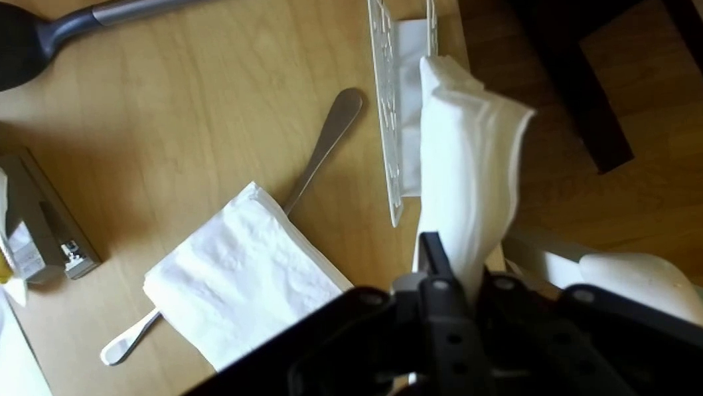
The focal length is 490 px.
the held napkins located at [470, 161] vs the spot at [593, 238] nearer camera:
the held napkins located at [470, 161]
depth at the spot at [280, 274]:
0.454 meters
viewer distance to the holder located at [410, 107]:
0.437 meters
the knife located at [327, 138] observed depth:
0.449 meters
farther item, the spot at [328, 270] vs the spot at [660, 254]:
the spot at [660, 254]
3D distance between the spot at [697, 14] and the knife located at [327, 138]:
0.354 meters
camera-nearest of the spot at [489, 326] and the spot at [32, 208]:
the spot at [489, 326]
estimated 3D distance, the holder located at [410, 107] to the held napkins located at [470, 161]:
0.298 meters
